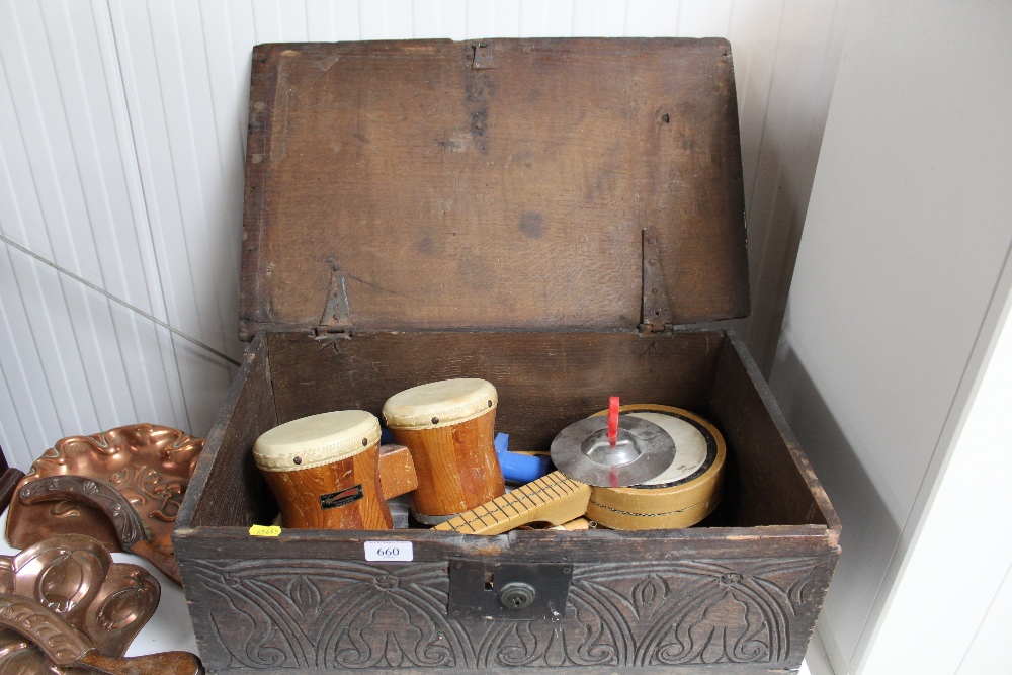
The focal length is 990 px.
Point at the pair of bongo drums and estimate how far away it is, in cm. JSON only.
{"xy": [376, 474], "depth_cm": 117.6}
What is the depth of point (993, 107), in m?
0.91
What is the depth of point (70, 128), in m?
1.40
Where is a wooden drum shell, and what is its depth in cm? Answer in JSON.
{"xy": [330, 484], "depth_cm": 111.9}
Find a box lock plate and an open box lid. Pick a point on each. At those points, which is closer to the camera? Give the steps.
Box lock plate: pixel (508, 590), depth ≈ 98.6 cm
Open box lid: pixel (491, 184), depth ≈ 135.3 cm
Depths: 98.6 < 135.3
Closer to the camera: box lock plate
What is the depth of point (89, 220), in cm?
146.4
